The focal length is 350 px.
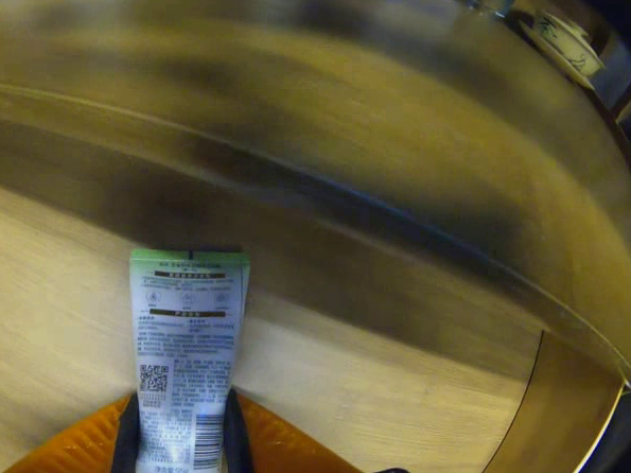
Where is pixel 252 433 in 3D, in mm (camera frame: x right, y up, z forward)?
(-16, -79, 104)

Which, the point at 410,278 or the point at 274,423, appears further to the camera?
the point at 410,278

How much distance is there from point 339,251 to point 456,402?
0.132m

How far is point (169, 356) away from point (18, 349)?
9.1 centimetres

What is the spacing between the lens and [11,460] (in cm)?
8.8

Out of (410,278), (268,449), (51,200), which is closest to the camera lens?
(268,449)

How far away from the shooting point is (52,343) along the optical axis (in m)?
0.122

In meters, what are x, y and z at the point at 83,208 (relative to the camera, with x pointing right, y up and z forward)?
(-0.117, 0.019, 0.150)

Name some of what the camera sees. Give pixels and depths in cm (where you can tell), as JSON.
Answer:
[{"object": "wooden countertop", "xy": [246, 81]}, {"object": "white squeeze tube", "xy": [182, 367], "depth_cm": 10.9}]

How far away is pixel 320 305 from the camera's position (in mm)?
173

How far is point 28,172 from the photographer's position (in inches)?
5.72

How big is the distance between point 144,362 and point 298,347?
3.08 inches

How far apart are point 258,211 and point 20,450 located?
19.7 centimetres

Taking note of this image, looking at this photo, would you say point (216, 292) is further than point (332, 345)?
No

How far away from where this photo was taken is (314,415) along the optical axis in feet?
0.501

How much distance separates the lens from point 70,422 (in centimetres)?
11.1

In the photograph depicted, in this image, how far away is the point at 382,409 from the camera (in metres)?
0.165

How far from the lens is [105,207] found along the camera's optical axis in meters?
0.154
